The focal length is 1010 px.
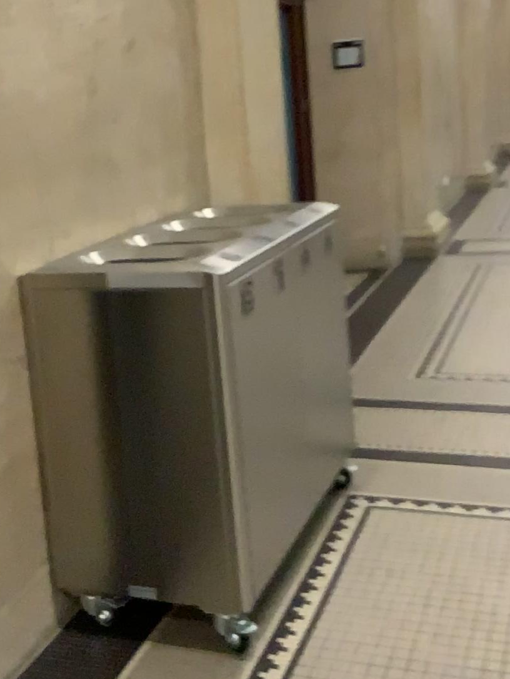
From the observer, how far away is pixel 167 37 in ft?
11.7

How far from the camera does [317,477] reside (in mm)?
3306

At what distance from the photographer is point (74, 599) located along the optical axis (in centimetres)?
289

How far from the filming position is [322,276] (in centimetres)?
321

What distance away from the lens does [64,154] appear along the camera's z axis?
2.85m

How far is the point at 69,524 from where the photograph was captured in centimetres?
284

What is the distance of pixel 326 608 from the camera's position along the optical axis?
9.40 ft

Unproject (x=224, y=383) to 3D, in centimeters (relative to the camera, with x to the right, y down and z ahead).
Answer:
(-8, 11, 253)

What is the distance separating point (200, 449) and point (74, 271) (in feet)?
1.86

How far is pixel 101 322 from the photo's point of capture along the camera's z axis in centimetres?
259

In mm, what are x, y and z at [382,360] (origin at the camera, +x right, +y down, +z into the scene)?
(628, 98, 5047)

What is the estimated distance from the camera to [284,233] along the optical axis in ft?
9.51

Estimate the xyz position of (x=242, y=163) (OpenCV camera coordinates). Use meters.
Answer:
(-0.05, -0.71, 4.01)
